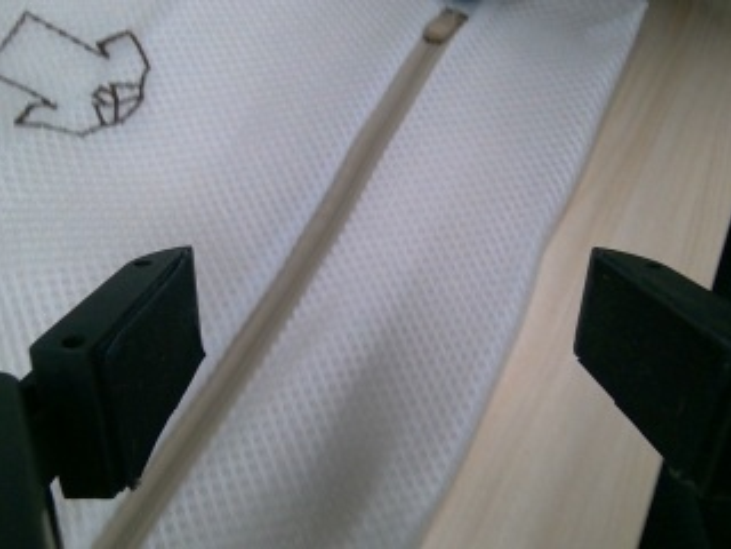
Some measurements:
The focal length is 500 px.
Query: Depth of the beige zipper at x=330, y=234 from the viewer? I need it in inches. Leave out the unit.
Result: 7.5
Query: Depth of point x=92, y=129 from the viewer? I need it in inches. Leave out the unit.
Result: 7.6
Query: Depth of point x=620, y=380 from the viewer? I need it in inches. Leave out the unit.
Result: 3.6
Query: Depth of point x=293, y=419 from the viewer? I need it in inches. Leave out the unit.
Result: 6.6
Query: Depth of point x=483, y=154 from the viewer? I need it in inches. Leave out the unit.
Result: 8.4
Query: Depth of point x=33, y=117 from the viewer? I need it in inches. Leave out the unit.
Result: 7.6
